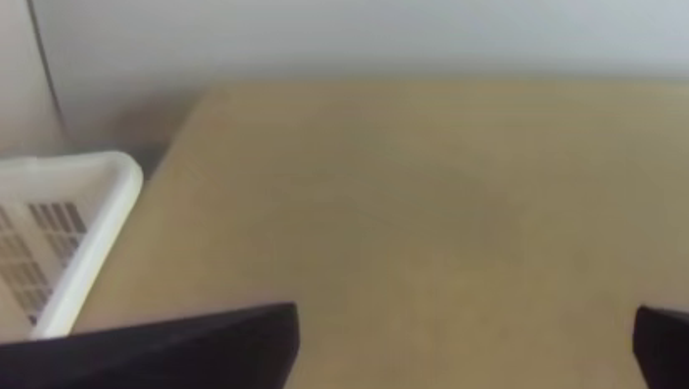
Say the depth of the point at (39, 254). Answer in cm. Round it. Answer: 58
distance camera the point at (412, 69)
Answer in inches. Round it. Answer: 26
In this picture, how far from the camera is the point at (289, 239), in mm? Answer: 405
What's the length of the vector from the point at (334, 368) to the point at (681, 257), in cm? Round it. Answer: 23
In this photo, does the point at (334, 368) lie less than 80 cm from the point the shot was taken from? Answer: Yes
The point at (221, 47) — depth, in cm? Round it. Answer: 71
